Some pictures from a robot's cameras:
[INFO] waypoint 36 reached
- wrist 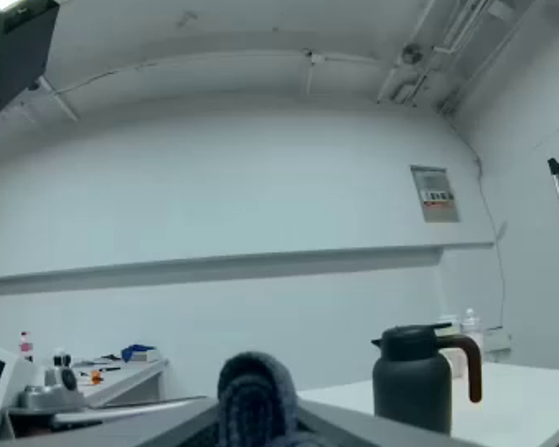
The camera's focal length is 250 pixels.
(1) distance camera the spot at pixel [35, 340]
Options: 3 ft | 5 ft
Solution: 5 ft
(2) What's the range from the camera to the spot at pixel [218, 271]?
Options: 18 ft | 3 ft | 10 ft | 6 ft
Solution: 6 ft
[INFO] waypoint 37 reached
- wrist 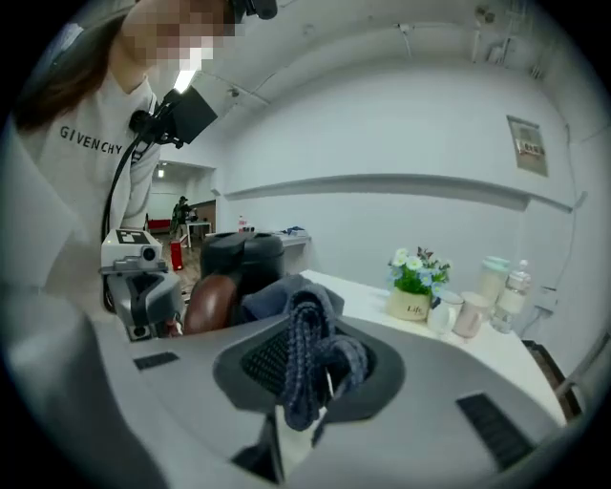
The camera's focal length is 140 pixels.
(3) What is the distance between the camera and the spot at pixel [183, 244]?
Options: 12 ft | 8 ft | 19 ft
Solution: 12 ft
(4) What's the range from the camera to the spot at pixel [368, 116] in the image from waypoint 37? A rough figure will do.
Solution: 4 ft
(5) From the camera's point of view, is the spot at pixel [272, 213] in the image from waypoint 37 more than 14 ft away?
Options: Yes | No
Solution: No
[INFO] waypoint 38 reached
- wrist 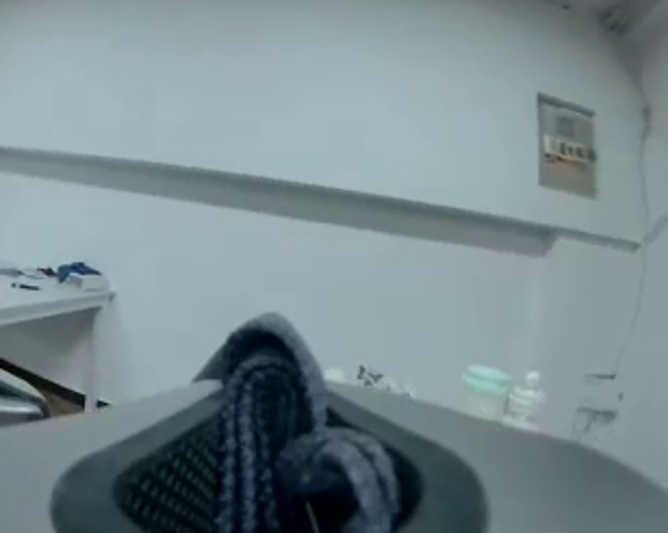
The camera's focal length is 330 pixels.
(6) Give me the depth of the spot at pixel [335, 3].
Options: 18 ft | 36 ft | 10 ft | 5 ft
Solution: 5 ft
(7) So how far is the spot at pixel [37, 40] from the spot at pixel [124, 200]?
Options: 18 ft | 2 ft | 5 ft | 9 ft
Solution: 5 ft
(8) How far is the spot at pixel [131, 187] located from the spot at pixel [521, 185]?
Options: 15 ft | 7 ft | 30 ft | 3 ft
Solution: 7 ft
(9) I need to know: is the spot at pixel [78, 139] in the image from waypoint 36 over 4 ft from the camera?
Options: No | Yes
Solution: Yes
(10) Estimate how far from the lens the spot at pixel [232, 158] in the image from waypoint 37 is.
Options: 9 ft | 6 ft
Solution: 9 ft
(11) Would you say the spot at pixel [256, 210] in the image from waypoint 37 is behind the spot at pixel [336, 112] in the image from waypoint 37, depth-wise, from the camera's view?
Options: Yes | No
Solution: Yes
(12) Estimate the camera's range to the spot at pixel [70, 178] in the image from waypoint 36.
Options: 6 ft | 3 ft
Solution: 6 ft
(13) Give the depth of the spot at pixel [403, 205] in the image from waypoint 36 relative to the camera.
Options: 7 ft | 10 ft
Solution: 7 ft
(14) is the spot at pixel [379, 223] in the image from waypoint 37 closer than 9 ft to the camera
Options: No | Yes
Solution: Yes
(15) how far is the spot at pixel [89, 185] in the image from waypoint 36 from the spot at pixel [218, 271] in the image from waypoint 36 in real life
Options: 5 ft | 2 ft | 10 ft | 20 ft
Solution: 5 ft
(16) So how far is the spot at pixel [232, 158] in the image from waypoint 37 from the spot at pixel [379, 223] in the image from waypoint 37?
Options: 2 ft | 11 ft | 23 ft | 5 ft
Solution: 11 ft
